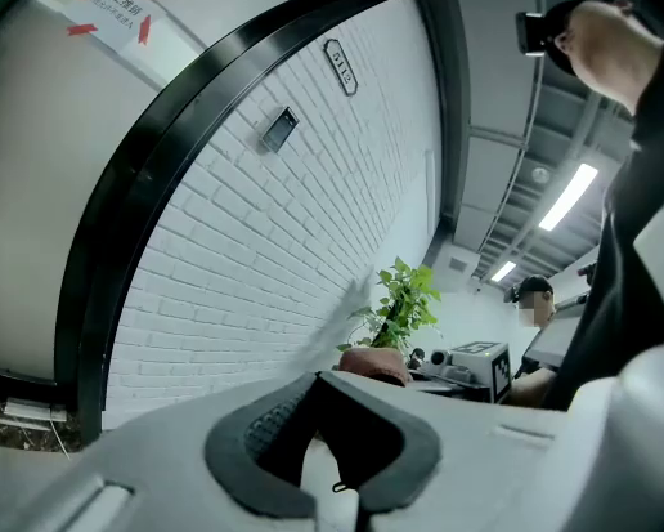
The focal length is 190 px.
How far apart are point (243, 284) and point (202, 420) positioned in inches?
27.38

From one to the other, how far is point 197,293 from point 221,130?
496 millimetres

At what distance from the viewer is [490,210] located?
2397mm

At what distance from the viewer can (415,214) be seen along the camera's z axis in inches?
83.69

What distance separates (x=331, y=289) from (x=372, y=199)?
639 mm

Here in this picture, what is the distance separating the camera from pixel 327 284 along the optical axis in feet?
3.79

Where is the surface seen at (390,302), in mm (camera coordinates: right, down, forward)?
(492, 297, 1575)

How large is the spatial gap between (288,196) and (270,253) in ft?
0.76

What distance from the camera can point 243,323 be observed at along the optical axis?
0.74 m

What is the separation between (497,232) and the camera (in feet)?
9.76

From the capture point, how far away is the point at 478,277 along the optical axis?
4661 millimetres

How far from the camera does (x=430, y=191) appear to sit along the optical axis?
2.24 meters

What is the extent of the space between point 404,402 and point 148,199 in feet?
1.84

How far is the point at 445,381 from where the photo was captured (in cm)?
18.1

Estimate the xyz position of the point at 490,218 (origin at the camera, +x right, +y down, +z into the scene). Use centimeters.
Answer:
(243.1, -76.6, 252.5)

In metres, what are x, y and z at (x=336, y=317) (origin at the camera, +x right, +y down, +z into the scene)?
(0.036, 0.387, 1.423)

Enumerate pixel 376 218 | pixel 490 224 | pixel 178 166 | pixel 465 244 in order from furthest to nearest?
pixel 465 244
pixel 490 224
pixel 376 218
pixel 178 166

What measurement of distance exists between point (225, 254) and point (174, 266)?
0.17 metres

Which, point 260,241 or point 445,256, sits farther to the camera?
point 445,256

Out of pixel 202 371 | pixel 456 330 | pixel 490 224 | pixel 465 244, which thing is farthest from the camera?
pixel 456 330

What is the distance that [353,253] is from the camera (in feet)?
4.18

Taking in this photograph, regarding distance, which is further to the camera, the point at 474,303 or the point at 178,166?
the point at 474,303

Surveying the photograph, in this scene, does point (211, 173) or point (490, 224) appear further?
point (490, 224)
